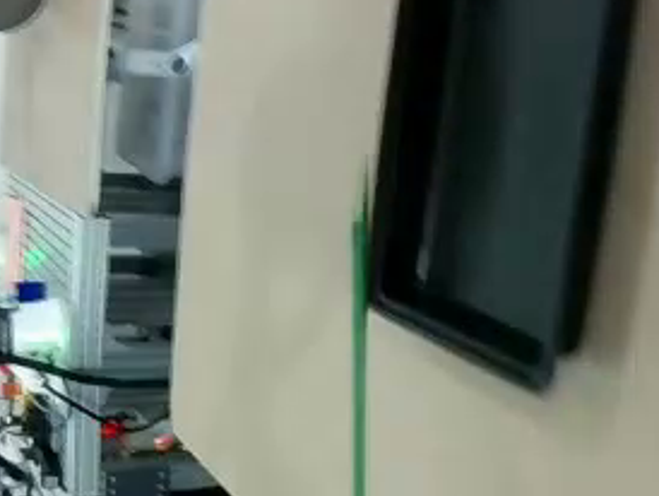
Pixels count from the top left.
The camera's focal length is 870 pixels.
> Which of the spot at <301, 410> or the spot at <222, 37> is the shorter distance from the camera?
the spot at <301, 410>
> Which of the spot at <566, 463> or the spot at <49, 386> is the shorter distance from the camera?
the spot at <566, 463>
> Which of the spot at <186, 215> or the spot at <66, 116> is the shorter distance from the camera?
the spot at <186, 215>
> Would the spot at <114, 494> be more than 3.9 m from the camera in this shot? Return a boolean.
false
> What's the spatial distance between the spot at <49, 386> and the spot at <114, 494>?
0.276 m
